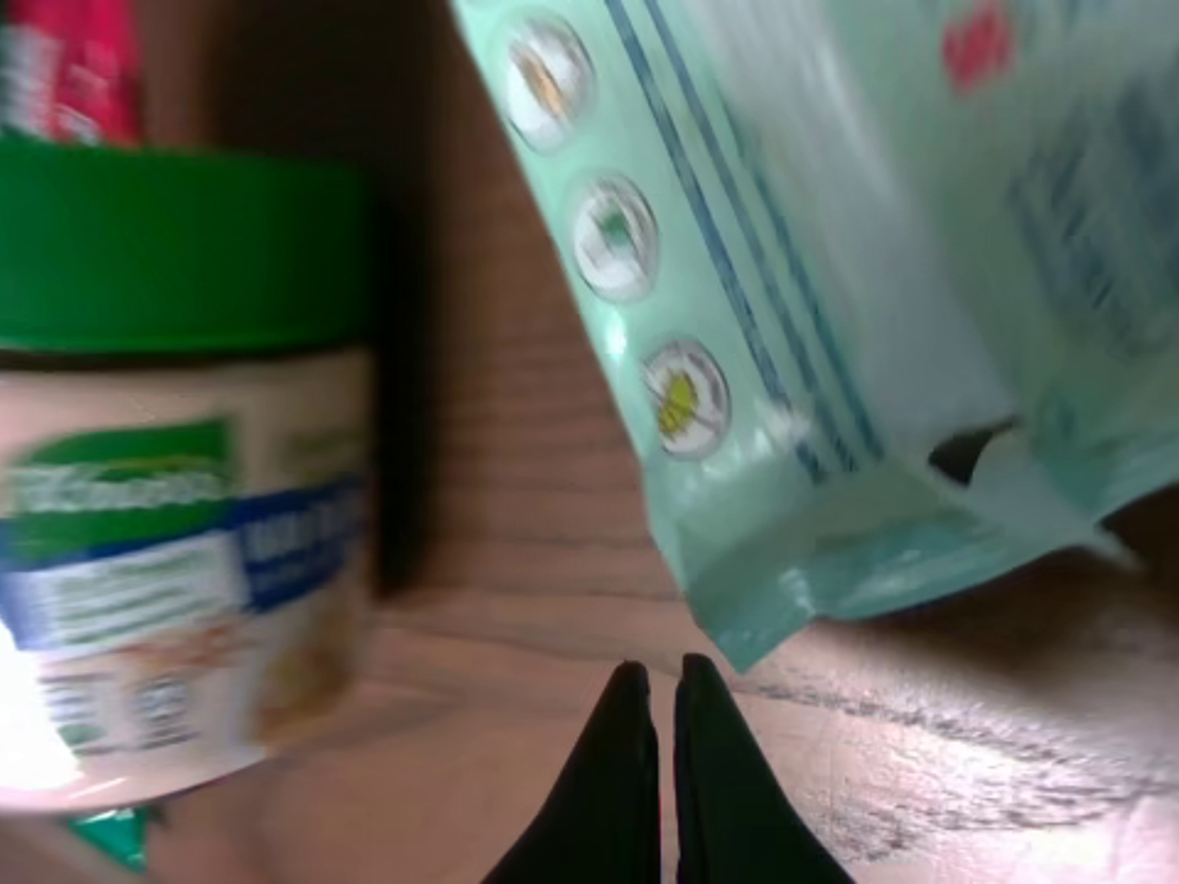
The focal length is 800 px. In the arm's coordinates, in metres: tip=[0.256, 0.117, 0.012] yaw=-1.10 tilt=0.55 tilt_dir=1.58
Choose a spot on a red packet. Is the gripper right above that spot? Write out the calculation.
Red packet: at (72, 40)
Where the gripper would land: (731, 650)
Gap right in the image ≈ -0.138 m
Gap up in the image ≈ 0.099 m
Image right, in the arm's axes = (cos(yaw), sin(yaw)) = (cos(-1.10), sin(-1.10)) = (0.454, -0.891)
Image up, in the arm's axes = (-sin(yaw), cos(yaw)) = (0.891, 0.454)
Move = gap right × image right + gap up × image up = -0.138 × (0.454, -0.891) + 0.099 × (0.891, 0.454) = (0.026, 0.168) m
Goal = tip + move = (0.256, 0.117) + (0.026, 0.168) = (0.282, 0.285) m
Distance to move = √(0.026² + 0.168²) = 0.170 m
Lined up (within 0.02 m)? 0.170 ≥ 0.02, so no
